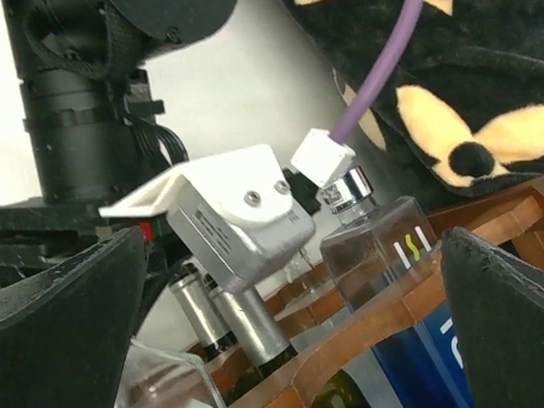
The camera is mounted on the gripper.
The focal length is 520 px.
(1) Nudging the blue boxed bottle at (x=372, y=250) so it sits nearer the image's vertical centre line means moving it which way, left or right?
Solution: left
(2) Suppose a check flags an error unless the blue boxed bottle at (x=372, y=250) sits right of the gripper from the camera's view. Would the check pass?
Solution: yes
